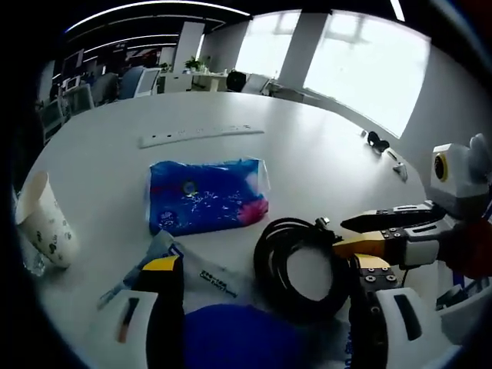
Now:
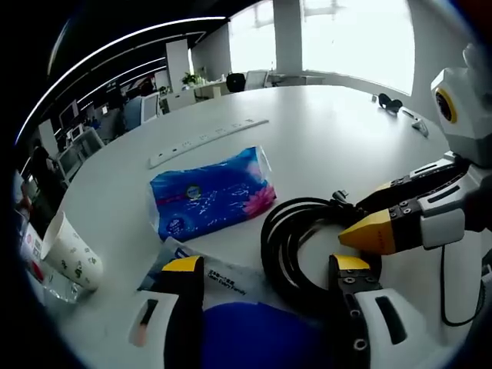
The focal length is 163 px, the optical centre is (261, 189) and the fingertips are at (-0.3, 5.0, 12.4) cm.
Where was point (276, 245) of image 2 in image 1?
[267, 256]
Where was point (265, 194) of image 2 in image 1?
[260, 207]
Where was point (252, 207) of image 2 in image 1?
[245, 216]
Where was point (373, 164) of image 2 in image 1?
[351, 197]
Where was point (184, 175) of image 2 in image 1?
[184, 169]
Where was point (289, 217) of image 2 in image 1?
[281, 232]
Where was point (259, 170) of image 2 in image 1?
[257, 183]
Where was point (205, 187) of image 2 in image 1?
[202, 187]
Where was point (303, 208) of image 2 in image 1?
[292, 226]
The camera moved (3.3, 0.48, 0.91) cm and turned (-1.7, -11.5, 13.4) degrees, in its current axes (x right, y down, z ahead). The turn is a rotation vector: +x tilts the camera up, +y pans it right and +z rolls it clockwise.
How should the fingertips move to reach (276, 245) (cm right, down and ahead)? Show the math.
Same point in image 1: (267, 256)
Lens distortion: small
With the camera's turn undone = (267, 256) rotated by (1.7, 11.5, -13.4) degrees = (315, 246)
Parallax in x = 315 - 276 = 39 px
Pixels from centre = 315 - 261 = 54 px
Depth = (focal length * move right - pixels from centre * move ahead) / parallax = (163 * 3.3 - 54 * 0.91) / 39 = (537.9 - 49.14) / 39 = 488.76 / 39 = 12.5 cm
Right of the camera ~ 1.3 cm
Down from the camera ~ 4.5 cm
Offset = (right, down, depth) - fingertips = (1.3, 4.5, 12.5) - (-0.3, 5.0, 12.4) = (1.6, -0.5, 0.1) cm
Is that point where the fingertips would close? yes
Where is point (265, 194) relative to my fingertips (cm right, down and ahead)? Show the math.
Same point in image 1: (260, 207)
Lens distortion: small
With the camera's turn undone = (260, 207) rotated by (1.7, 11.5, -13.4) degrees = (297, 198)
Parallax in x = 297 - 265 = 32 px
Pixels from centre = 297 - 261 = 36 px
Depth = (focal length * move right - pixels from centre * move ahead) / parallax = (163 * 3.3 - 36 * 0.91) / 32 = (537.9 - 32.76) / 32 = 505.14 / 32 = 15.8 cm
Right of the camera = (x - centre x) * depth / focal length = (265 - 261) * 15.8 / 163 = 0.4 cm
Down from the camera = (y - centre y) * depth / focal length = (194 - 189) * 15.8 / 163 = 0.5 cm
Offset = (right, down, depth) - fingertips = (0.4, 0.5, 15.8) - (-0.3, 5.0, 12.4) = (0.7, -4.5, 3.4) cm
Is that point where the fingertips would close? no
